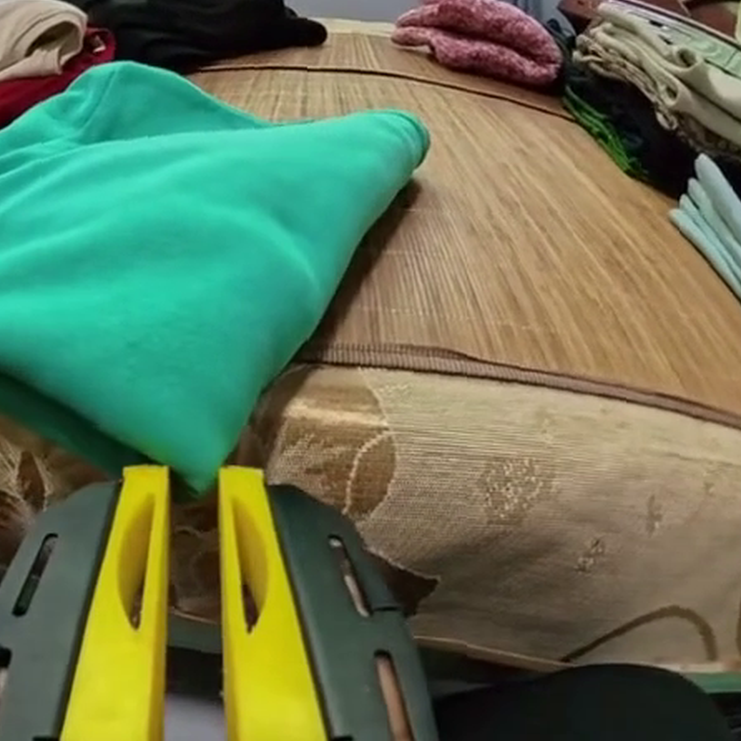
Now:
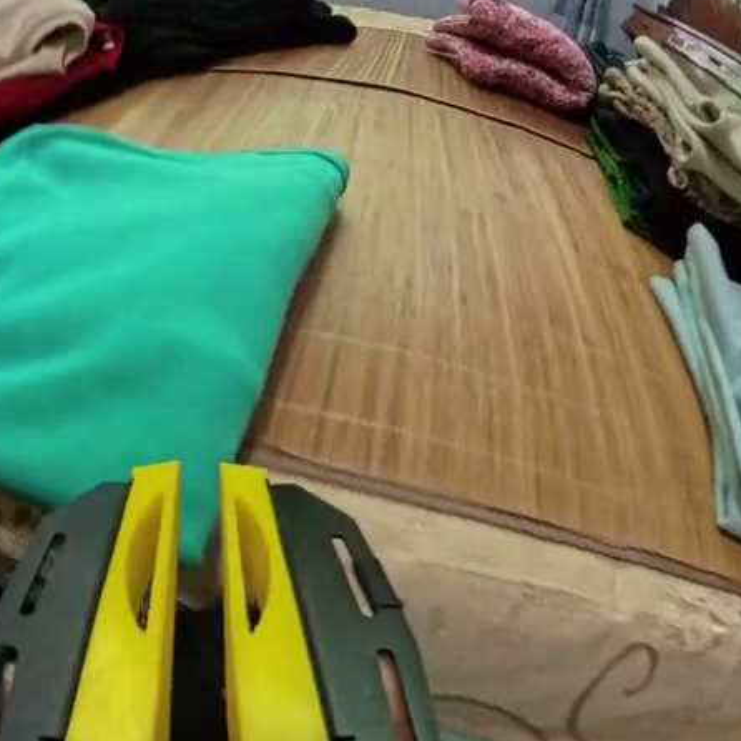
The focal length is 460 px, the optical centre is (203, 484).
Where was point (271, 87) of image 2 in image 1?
[270, 78]
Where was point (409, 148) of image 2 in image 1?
[425, 117]
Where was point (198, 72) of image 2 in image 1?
[192, 72]
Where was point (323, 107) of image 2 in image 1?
[328, 91]
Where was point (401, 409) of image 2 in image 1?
[545, 314]
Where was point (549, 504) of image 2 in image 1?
[690, 387]
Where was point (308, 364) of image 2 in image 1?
[443, 280]
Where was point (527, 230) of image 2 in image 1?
[557, 176]
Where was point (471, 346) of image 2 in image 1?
[568, 263]
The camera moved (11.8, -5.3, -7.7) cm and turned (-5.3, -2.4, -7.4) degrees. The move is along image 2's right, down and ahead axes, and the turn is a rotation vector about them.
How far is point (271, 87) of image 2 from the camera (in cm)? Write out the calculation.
Same point in image 1: (270, 78)
Lens distortion: too large to triangulate
Depth ≈ 62.8 cm
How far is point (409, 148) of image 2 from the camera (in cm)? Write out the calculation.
Same point in image 1: (425, 117)
Lens distortion: too large to triangulate
Depth ≈ 50.3 cm
